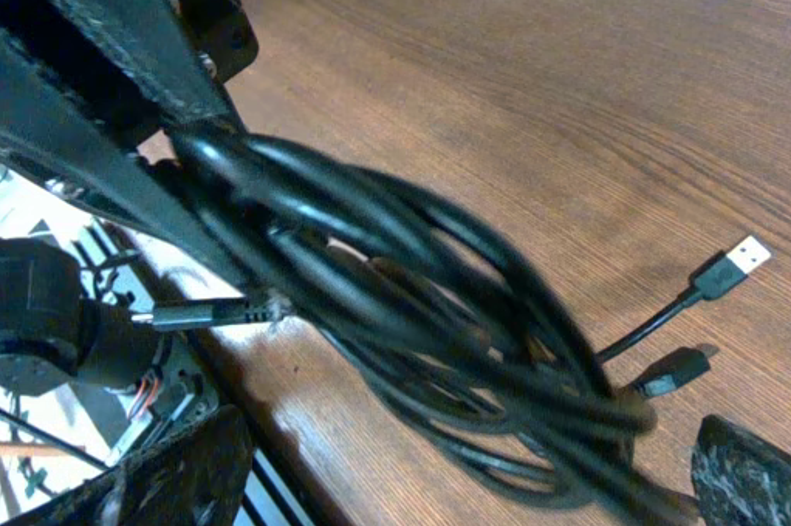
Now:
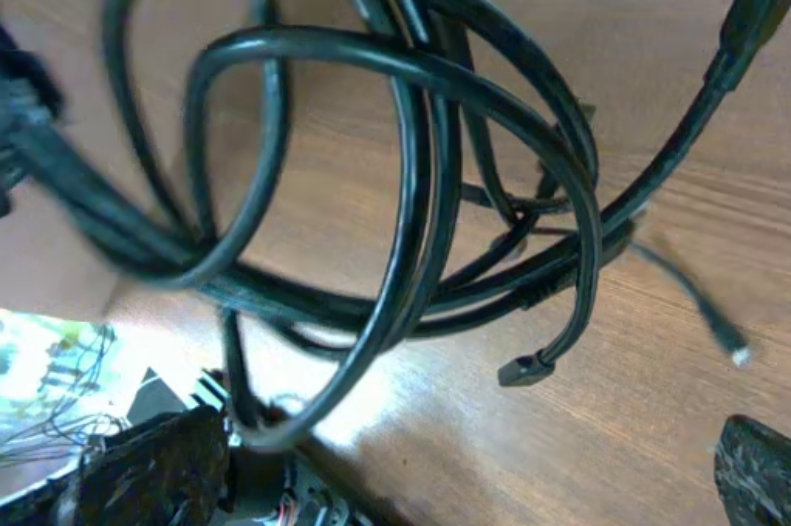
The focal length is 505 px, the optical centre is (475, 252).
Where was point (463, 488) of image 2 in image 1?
[352, 410]
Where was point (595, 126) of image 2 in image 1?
[602, 78]
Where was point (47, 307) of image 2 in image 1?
out of view
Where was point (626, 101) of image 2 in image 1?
[641, 62]
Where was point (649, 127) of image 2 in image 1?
[657, 95]
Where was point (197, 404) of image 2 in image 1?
[80, 253]
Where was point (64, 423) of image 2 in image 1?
out of view
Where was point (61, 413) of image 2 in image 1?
out of view
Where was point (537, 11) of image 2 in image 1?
out of view
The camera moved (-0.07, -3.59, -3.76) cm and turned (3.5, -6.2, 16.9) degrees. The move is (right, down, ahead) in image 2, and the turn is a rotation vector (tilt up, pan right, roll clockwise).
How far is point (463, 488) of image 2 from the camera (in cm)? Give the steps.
Same point in image 1: (352, 410)
Lens distortion: small
Corrected for the turn = (352, 410) rotated by (-3.5, 6.2, -16.9) degrees = (461, 463)
Disparity in y = 463 - 488 = -25 px
Pixels from centre = 463 - 252 = 211 px
Depth = (focal length × move down - pixels from centre × move ahead) / disparity = (505 × (-3.59) - 211 × (-3.76)) / (-25) = (-1812.95 - (-793.36)) / (-25) = -1019.59 / (-25) = 40.8 cm
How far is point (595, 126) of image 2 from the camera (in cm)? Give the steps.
Same point in image 1: (602, 78)
Lens distortion: small
Corrected for the turn = (602, 78) rotated by (-3.5, 6.2, -16.9) degrees = (605, 70)
Disparity in y = 70 - 126 = -56 px
Pixels from centre = 70 - 252 = -182 px
Depth = (focal length × move down - pixels from centre × move ahead) / disparity = (505 × (-3.59) - (-182) × (-3.76)) / (-56) = (-1812.95 - 684.32) / (-56) = -2497.27 / (-56) = 44.6 cm
